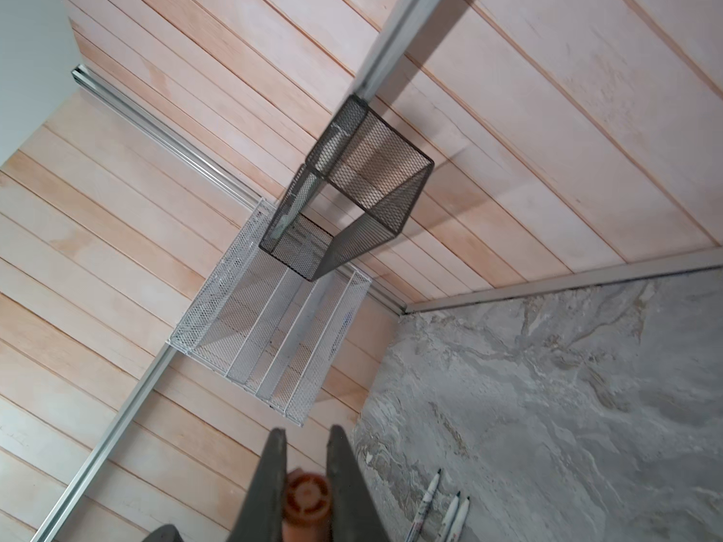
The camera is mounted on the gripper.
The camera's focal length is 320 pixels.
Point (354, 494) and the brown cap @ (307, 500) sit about 0.010 m from each other.
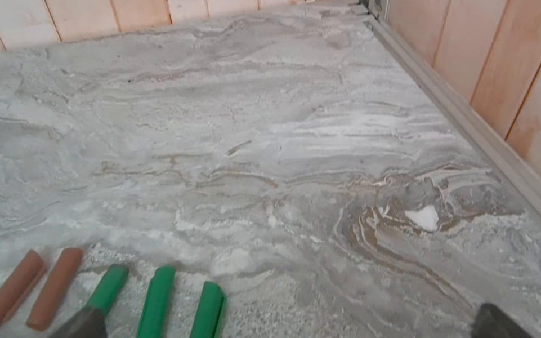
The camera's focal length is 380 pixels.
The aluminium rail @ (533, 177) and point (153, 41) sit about 0.410 m from each other.
